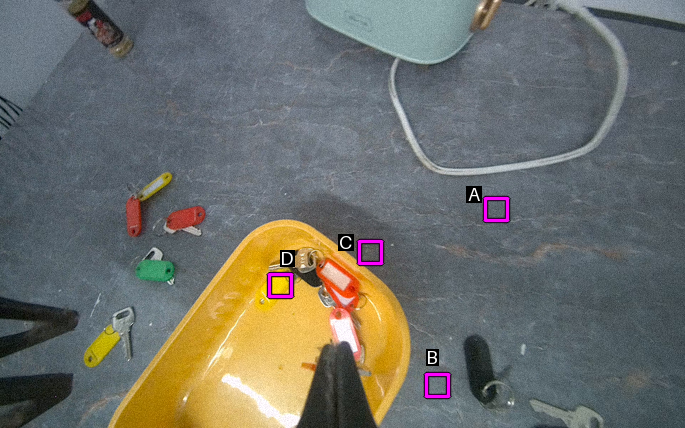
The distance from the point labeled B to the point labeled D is 17.4 cm.
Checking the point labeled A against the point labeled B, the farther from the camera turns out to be the point labeled A.
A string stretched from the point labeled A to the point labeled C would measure 14.1 cm.
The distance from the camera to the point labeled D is 25.5 cm.
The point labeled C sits 26.2 cm from the camera.
